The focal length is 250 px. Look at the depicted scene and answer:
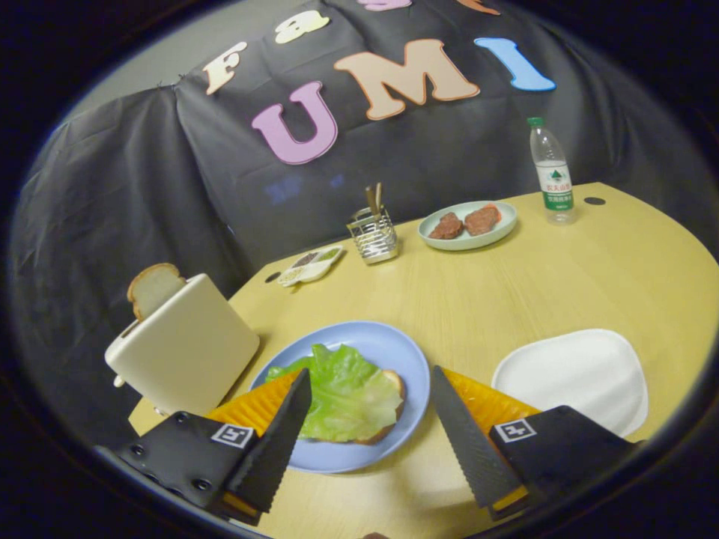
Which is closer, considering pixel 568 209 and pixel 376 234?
pixel 568 209

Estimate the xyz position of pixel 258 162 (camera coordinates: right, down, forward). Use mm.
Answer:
(-386, -464, 794)

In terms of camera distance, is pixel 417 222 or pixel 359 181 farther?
pixel 359 181

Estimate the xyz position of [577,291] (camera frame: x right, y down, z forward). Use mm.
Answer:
(253, 26, 202)

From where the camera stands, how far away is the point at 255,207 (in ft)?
2.912

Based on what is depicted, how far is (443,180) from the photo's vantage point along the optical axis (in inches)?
26.44

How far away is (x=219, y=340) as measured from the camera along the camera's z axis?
1.007ft

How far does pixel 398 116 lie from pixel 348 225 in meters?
0.455

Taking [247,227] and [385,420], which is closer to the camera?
[385,420]

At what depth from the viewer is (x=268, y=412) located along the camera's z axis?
0.088 meters

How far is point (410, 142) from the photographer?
63.5 cm

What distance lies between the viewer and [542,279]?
0.251m

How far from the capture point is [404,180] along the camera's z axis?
2.329 feet

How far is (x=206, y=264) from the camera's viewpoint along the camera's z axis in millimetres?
855

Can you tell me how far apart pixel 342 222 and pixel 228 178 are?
53.4 centimetres

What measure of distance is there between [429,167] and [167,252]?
3.203ft

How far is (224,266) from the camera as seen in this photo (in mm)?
924

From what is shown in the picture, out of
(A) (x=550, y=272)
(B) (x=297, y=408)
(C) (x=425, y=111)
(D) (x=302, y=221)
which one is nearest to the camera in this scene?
(B) (x=297, y=408)

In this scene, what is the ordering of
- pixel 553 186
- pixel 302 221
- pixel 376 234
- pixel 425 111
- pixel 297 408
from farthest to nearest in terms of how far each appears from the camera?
pixel 302 221, pixel 425 111, pixel 376 234, pixel 553 186, pixel 297 408

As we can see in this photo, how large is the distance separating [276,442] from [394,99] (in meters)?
0.838

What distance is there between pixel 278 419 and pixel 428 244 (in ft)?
1.426

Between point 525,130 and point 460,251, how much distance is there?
538mm

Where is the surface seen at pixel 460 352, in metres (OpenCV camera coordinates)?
(0.101, 0.096, 0.220)
